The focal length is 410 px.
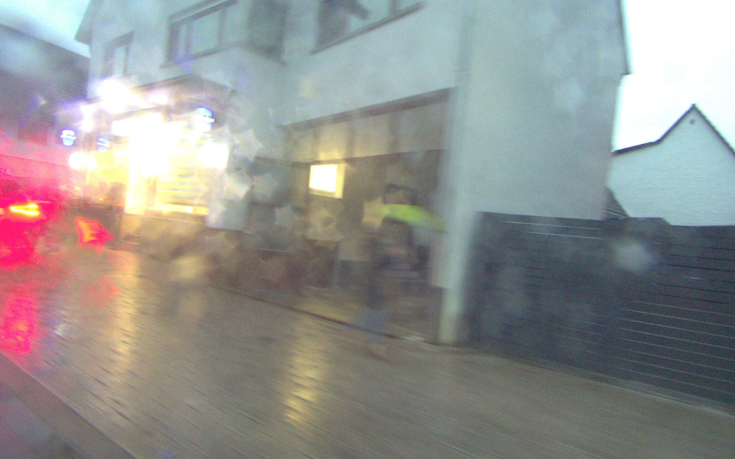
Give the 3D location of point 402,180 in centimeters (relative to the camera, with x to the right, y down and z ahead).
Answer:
(105, -140, 1214)

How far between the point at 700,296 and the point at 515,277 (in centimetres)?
195

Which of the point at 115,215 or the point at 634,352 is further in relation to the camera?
the point at 115,215

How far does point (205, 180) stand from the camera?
9466 mm

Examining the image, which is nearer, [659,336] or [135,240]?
[659,336]

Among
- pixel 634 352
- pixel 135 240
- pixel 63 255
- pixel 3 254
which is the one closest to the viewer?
pixel 634 352

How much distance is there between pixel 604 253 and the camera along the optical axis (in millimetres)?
4858

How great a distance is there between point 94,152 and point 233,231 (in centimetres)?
789

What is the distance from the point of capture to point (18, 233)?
777cm

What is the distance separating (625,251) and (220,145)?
765 centimetres

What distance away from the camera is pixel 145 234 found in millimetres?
10593

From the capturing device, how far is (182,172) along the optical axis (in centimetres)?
1006

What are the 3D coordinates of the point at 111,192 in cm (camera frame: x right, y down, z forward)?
(-776, -108, 1276)

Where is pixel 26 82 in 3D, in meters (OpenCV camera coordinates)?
(-18.58, -7.73, 23.22)

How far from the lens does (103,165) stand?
12.7 m

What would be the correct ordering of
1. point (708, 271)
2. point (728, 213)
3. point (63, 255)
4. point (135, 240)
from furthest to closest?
point (728, 213) > point (135, 240) > point (63, 255) > point (708, 271)

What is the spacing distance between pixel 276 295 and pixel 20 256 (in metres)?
5.21

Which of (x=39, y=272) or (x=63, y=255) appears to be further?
(x=63, y=255)

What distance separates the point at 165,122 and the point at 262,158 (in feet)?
10.2

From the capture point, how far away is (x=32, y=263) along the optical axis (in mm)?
8233

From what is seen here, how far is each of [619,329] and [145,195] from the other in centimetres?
1195

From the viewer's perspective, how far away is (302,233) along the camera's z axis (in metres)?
8.54

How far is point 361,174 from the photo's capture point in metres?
11.1
